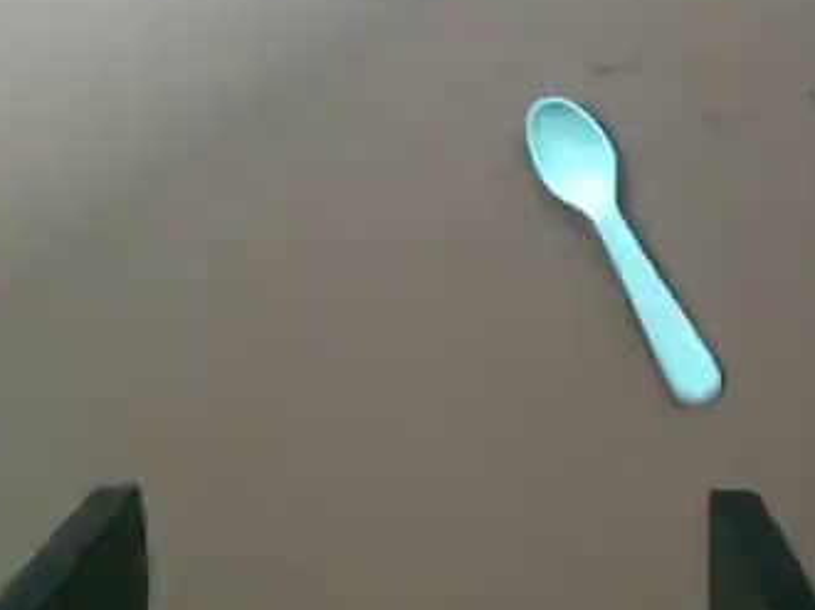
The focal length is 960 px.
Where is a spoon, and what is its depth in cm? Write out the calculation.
Position in the image: (569, 146)
Endpoints: (538, 100), (719, 392)
Size in pixels = √((719 - 538)² + (392 - 100)²) = 344 px
Physical size ≈ 15.8 cm
Distance = focal length · physical size / size in pixels = 960 · 15.8 / 344 = 44.1 cm
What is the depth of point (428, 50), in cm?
42.0
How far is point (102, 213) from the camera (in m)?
0.451
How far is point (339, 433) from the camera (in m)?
0.467
